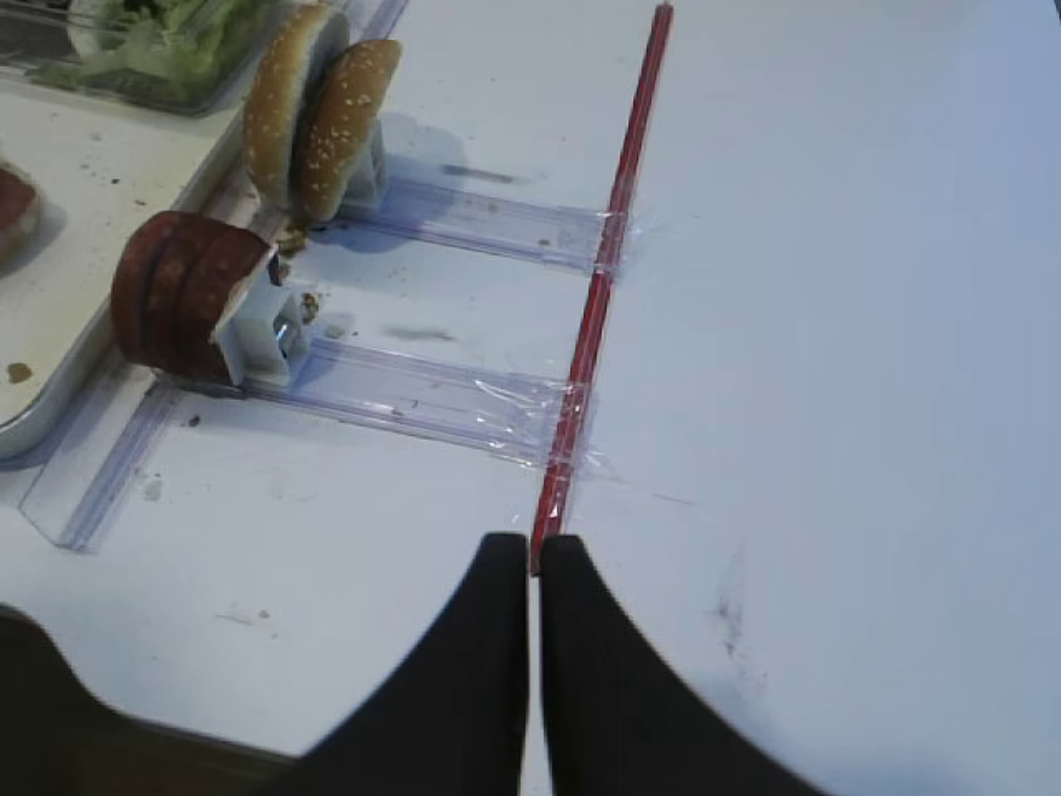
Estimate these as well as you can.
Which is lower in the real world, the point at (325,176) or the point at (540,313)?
the point at (540,313)

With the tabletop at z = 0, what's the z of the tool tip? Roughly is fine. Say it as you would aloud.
one hundred sixty-eight millimetres

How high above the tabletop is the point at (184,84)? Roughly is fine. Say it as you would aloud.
nineteen millimetres

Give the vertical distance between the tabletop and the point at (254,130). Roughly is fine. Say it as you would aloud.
sixty-five millimetres

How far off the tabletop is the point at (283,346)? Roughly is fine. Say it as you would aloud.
twenty-six millimetres

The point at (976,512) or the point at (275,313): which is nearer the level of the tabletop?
the point at (976,512)

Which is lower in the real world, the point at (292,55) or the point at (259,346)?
the point at (259,346)

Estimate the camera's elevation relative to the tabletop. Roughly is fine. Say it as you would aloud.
two hundred eighty-four millimetres

